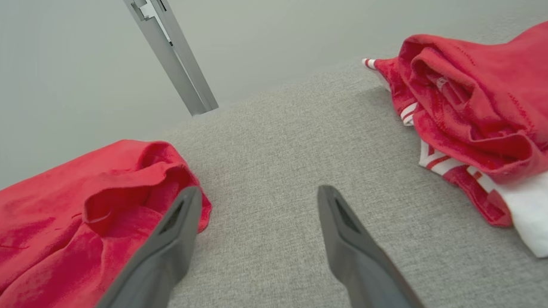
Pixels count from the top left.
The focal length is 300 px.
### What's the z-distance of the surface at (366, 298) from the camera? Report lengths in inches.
The surface at (366, 298) sits about 2.7 inches away.

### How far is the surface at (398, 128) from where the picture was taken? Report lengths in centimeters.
About 23.7 centimeters.

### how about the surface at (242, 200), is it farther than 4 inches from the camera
yes

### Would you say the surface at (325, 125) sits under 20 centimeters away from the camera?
no

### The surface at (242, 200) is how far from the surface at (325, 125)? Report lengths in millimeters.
approx 104 millimeters

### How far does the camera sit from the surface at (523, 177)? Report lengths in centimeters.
Approximately 14.7 centimeters.

